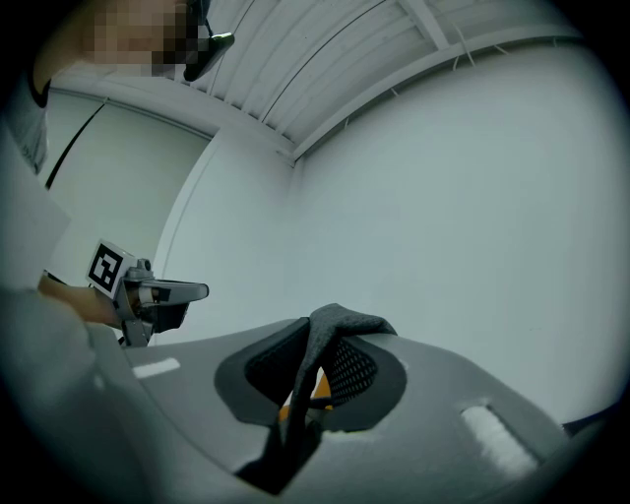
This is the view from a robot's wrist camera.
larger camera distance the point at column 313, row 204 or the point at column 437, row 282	The point at column 313, row 204
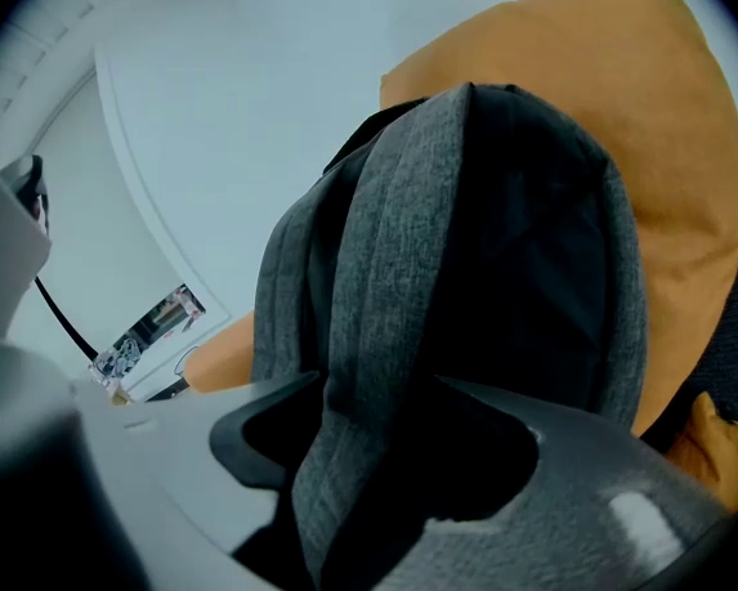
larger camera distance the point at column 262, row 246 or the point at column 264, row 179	The point at column 262, row 246
